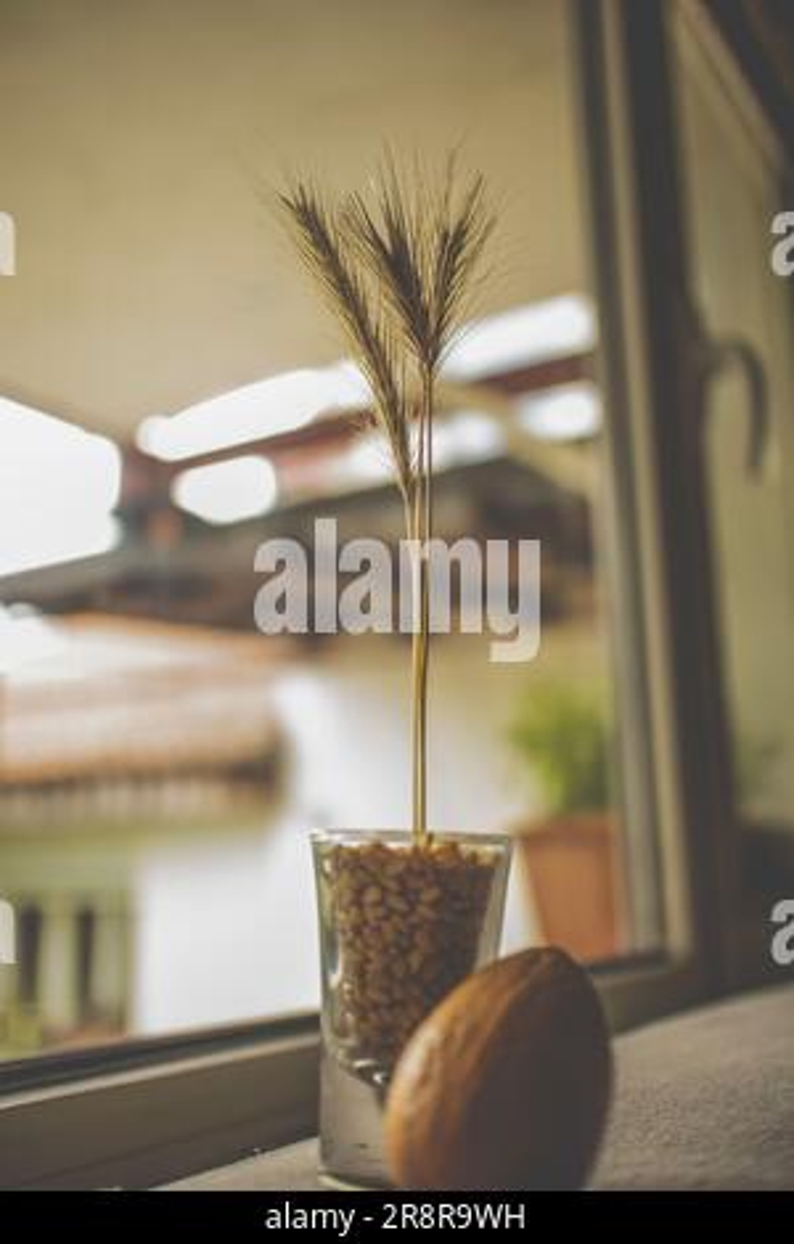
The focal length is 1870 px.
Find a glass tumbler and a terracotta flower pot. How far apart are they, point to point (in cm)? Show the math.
Glass tumbler: at (393, 964), depth ≈ 54.0 cm
Terracotta flower pot: at (575, 882), depth ≈ 159.8 cm
Difference across the image ≈ 19.7 cm
Depth difference = 159.8 − 54.0 = 105.8 cm
Total distance = √(difference across the image² + depth difference²) = √(19.7² + 105.8²) = 107.6 cm
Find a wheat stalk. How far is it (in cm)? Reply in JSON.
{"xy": [398, 334], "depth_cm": 57.6}
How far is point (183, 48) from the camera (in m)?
1.43
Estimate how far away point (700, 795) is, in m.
1.08
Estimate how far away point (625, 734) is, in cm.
110.7
